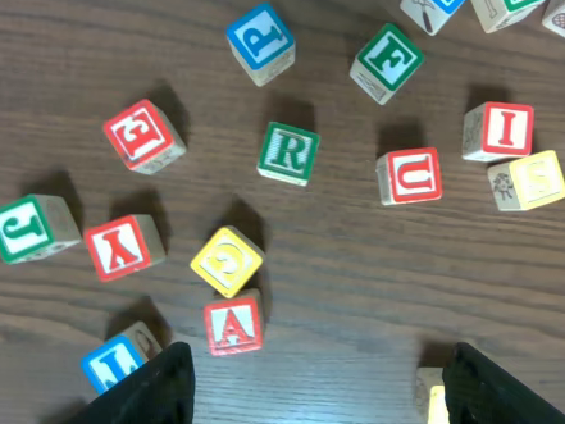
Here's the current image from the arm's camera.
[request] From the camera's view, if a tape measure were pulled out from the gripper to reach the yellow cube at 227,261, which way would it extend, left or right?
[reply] Left.
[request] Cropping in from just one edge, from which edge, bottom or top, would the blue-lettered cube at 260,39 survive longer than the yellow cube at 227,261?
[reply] Bottom.
